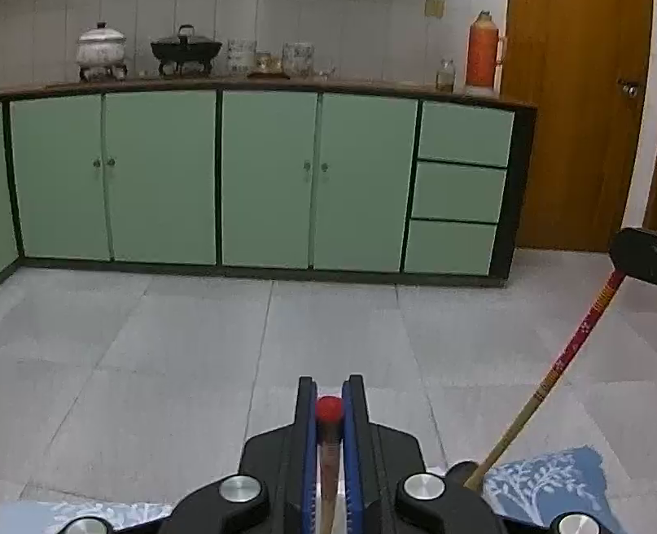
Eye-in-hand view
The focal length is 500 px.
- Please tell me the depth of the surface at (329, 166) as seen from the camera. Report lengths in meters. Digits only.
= 1.831
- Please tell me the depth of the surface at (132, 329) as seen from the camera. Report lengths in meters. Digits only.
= 1.598
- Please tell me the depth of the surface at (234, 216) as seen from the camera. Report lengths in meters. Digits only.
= 1.907
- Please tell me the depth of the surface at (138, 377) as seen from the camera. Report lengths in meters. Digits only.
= 1.361
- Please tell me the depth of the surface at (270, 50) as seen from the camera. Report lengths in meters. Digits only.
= 2.103
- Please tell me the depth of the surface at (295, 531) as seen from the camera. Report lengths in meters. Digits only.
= 0.071
